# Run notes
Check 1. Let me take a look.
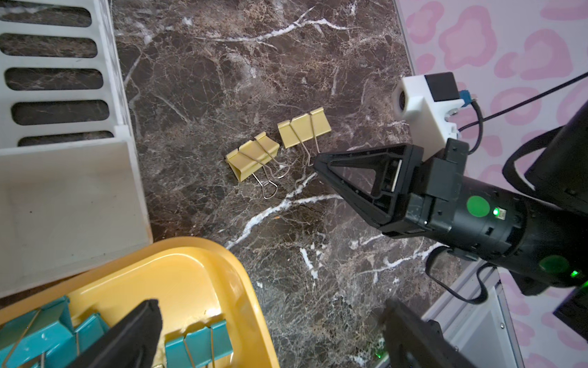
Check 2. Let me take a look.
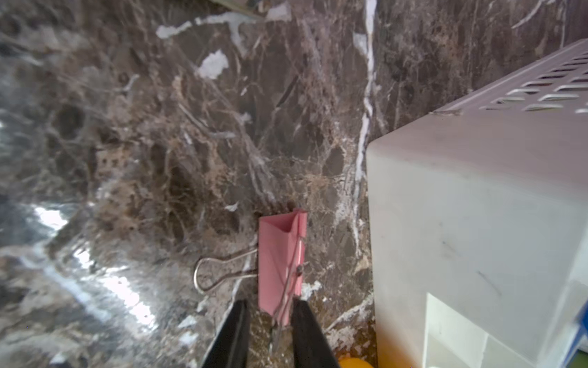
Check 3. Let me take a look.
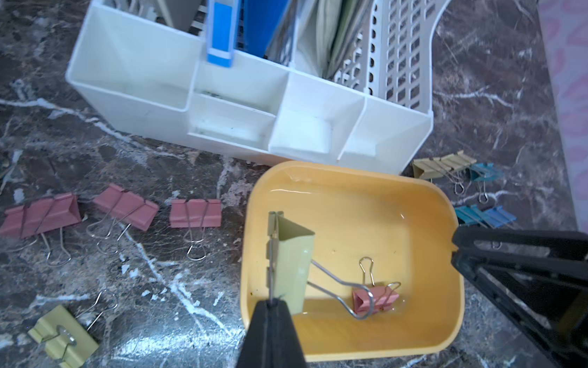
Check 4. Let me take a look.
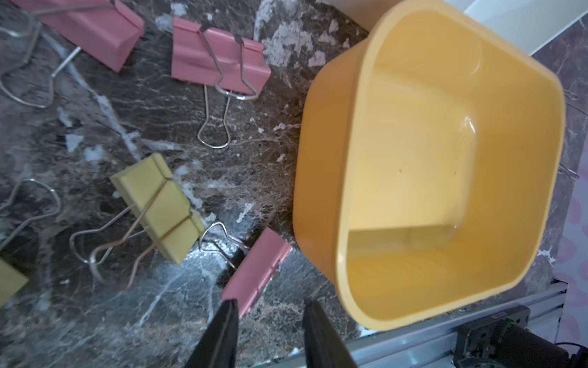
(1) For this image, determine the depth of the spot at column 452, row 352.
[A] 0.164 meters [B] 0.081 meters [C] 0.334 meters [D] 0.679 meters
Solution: C
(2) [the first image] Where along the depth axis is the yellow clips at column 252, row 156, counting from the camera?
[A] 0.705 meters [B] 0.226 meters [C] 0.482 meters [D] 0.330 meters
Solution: B
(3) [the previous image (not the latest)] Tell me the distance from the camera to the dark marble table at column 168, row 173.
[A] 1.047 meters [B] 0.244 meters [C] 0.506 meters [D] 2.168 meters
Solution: B
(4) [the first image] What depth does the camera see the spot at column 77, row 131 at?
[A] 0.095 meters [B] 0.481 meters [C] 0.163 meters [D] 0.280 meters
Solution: C
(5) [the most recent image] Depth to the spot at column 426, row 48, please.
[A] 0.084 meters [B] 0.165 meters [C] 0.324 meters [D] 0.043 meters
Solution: B
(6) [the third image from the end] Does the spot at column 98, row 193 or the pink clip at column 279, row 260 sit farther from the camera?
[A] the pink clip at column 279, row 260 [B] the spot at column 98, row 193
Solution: A
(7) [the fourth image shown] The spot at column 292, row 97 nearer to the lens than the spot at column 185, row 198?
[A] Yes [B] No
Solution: B
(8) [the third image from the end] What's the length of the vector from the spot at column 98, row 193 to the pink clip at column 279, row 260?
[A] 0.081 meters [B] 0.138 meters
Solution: A
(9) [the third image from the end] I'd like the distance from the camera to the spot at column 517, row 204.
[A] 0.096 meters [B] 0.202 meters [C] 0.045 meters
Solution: A
